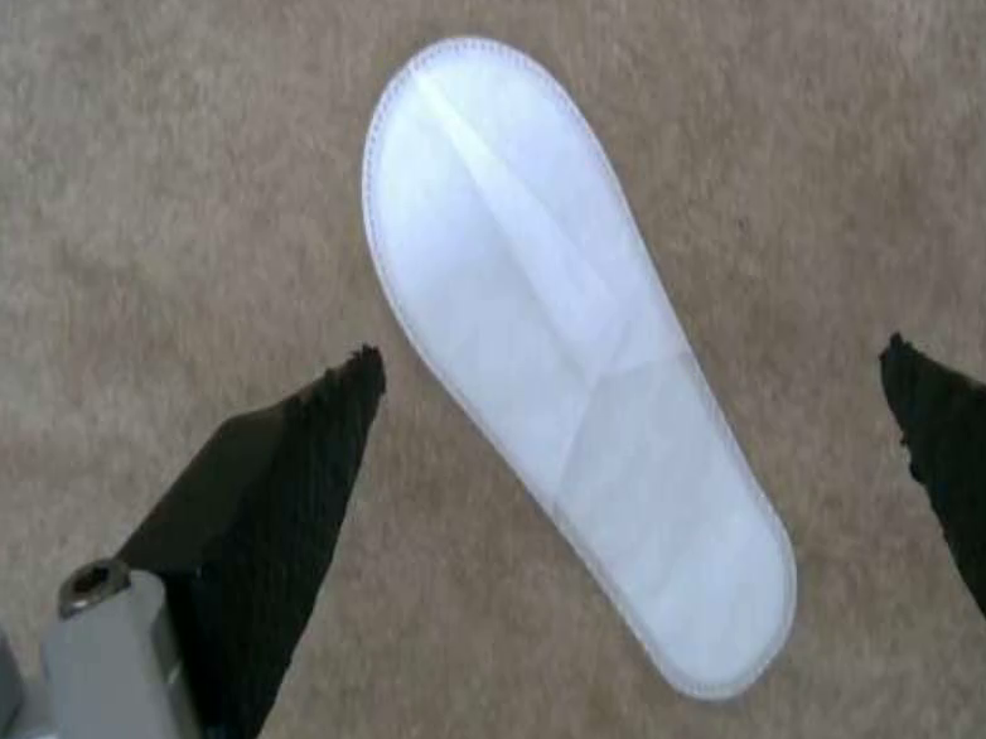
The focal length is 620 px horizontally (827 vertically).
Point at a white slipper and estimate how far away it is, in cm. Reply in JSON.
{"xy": [520, 280], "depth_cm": 29.3}
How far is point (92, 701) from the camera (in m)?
0.062
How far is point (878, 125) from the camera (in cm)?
33.3
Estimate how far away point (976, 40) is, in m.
0.340
